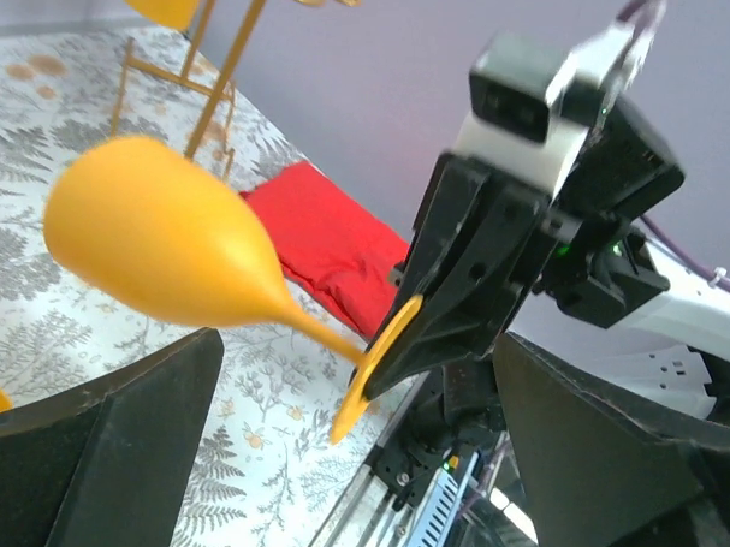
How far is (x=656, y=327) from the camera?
1.206 feet

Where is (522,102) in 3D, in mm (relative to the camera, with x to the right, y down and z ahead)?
(70, -76, 209)

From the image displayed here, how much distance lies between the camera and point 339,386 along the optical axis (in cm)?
57.8

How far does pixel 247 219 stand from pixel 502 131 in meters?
0.133

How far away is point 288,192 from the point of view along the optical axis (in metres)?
0.682

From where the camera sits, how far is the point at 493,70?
205 millimetres

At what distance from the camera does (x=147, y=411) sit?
3.94 inches

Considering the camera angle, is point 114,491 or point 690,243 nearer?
point 114,491

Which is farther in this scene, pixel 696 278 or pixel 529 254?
pixel 696 278

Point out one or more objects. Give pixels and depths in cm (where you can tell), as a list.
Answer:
- wine glass rack (227, 72)
- red cloth (324, 235): 67.6 cm

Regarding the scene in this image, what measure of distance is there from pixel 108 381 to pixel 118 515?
27 millimetres

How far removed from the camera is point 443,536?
53.4cm

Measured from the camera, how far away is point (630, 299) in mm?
338

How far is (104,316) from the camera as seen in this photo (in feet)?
1.549

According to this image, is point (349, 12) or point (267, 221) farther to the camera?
point (349, 12)

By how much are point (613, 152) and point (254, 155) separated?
57.8 cm

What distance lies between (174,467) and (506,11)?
68.5 centimetres

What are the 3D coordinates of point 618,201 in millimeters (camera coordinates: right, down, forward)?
(156, -44, 287)
